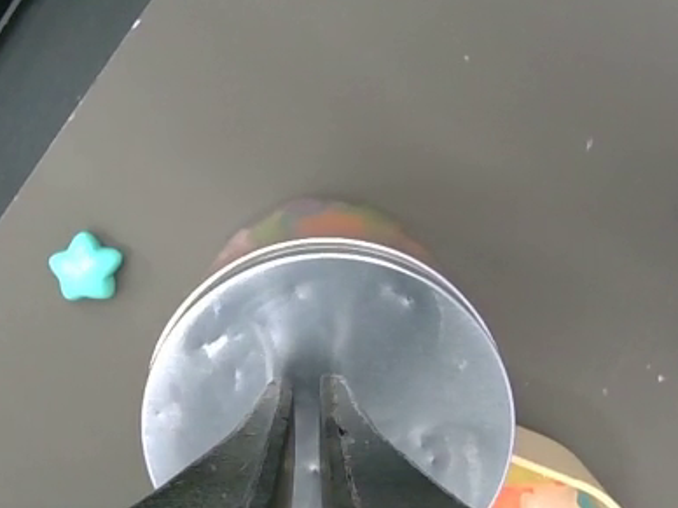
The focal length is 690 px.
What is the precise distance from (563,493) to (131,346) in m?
0.17

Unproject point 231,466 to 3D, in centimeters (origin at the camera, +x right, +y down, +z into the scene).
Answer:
(-1.5, 3.0, 9.3)

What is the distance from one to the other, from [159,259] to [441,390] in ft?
0.43

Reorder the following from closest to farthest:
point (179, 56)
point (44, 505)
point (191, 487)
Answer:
1. point (191, 487)
2. point (179, 56)
3. point (44, 505)

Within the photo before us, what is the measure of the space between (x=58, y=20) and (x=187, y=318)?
0.470 ft

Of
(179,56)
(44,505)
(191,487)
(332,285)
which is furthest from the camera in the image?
(44,505)

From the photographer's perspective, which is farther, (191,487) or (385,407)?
(385,407)

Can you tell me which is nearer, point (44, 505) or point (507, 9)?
point (507, 9)

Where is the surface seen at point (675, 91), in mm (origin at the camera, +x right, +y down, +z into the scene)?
(113, -54, 236)

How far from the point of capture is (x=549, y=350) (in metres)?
0.25

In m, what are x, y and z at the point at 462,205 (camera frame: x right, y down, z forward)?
(0.043, -0.017, 0.241)

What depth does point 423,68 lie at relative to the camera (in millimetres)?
232

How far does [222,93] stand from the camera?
0.760 feet

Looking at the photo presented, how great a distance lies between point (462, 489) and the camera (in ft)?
0.49

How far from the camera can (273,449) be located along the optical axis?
0.338 feet

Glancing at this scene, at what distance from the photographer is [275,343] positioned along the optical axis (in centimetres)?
14.3

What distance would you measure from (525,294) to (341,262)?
12.5cm

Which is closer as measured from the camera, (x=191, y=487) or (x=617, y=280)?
(x=191, y=487)

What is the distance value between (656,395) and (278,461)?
203mm

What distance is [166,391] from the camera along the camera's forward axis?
0.475 ft

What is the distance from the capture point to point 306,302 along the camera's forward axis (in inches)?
5.60

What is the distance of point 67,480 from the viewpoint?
0.842ft
